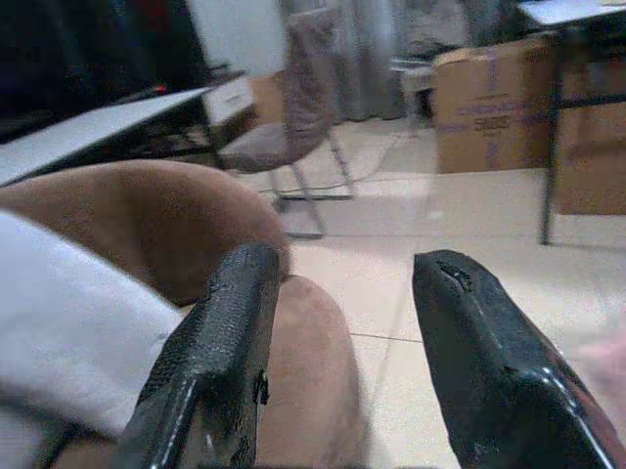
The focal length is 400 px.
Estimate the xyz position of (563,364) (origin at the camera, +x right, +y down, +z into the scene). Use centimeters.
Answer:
(3.8, 2.0, 6.1)

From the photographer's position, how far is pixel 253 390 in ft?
0.22

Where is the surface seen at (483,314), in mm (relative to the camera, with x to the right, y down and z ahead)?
(28, 13, 67)

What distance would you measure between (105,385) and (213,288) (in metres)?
0.48

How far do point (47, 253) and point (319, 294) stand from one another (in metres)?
0.47

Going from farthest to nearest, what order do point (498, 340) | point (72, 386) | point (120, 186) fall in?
point (120, 186) → point (72, 386) → point (498, 340)

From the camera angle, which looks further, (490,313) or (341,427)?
(341,427)

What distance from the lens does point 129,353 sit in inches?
20.14

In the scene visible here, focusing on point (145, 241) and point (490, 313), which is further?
point (145, 241)

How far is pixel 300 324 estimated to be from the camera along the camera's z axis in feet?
2.34

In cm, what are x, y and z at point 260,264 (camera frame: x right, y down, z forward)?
(-1.1, 0.6, 8.1)

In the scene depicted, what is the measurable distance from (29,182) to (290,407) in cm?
70.2

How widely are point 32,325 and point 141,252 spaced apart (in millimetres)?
376

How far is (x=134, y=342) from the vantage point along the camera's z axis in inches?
20.74

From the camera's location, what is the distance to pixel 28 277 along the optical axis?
51.0 centimetres

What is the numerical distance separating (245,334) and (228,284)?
13 mm

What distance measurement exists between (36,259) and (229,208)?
33.5 centimetres

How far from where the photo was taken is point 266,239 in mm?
808

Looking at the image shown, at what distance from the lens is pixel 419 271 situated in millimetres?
100

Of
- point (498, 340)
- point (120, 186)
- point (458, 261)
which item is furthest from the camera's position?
point (120, 186)

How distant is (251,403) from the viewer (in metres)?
0.07

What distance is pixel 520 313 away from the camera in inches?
2.73

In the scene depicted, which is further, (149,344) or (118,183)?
(118,183)
